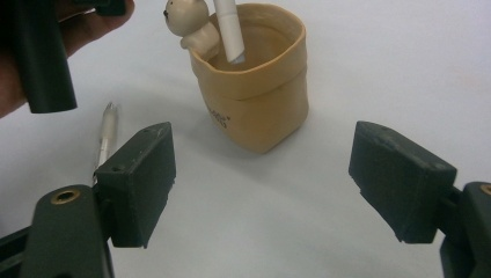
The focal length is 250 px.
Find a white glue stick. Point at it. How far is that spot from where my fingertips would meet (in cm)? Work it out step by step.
Where the fingertips would meet: pixel (265, 153), depth ≈ 11.2 cm
White glue stick: pixel (234, 37), depth ≈ 15.5 cm
Ahead = object depth - fingertip depth = 15.5 - 11.2 = 4.3 cm
Right of the fingertips ≈ -1.5 cm
Down from the fingertips ≈ -6.9 cm
Straight-line distance = √(ahead² + right² + down²) = √(4.3² + (-1.5)² + (-6.9)²) = 8.3 cm
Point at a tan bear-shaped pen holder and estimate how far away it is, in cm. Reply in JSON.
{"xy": [253, 89], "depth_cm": 13.9}
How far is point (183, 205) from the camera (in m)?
0.177
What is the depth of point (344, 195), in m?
0.159
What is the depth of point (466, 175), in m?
0.151
